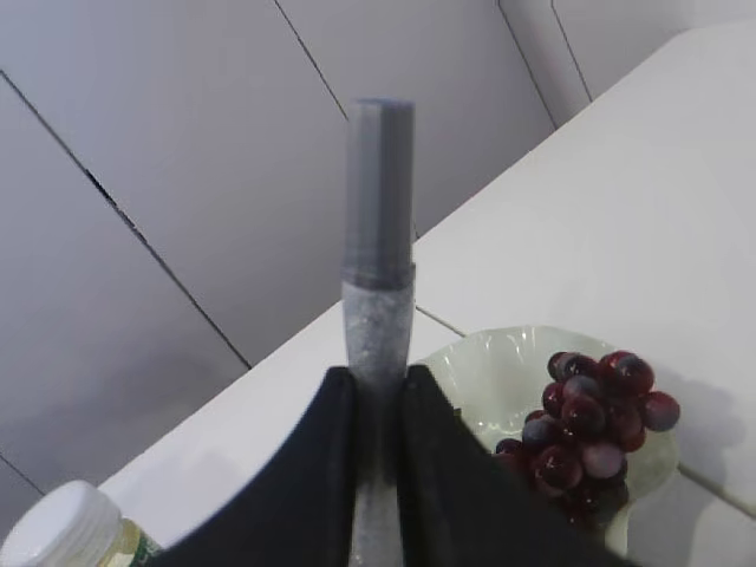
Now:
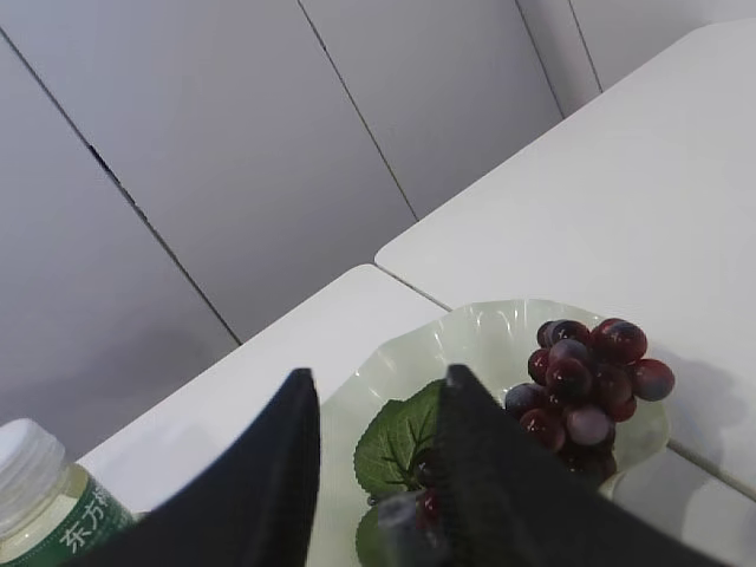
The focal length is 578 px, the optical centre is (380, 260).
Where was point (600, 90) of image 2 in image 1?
[590, 99]
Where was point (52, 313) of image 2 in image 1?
[59, 341]
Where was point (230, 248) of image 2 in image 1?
[232, 268]
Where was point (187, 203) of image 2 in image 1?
[187, 226]
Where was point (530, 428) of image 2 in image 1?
[550, 465]
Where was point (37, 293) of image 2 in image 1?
[43, 322]
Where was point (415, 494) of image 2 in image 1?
hidden
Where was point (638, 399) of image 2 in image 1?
[647, 430]
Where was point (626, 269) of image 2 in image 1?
[626, 289]
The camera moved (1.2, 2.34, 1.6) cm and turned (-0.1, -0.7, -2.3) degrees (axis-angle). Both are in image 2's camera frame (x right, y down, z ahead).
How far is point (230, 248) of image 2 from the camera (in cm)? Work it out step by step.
Same point in image 1: (232, 268)
Lens distortion: small
Corrected for the turn = (232, 268) rotated by (0.1, 0.7, 2.3) degrees = (239, 261)
Shift in y = 261 - 248 = 13 px
Pixels from centre = 261 - 260 = 1 px
Depth = (focal length · move down - pixels from centre · move ahead) / shift = (578 · 2.34 - 1 · 1.6) / 13 = (1352.52 - 1.6) / 13 = 1350.92 / 13 = 103.9 cm
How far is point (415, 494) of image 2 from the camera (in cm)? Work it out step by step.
Same point in image 1: hidden, so can't triangulate
Estimated depth ≈ 33.8 cm
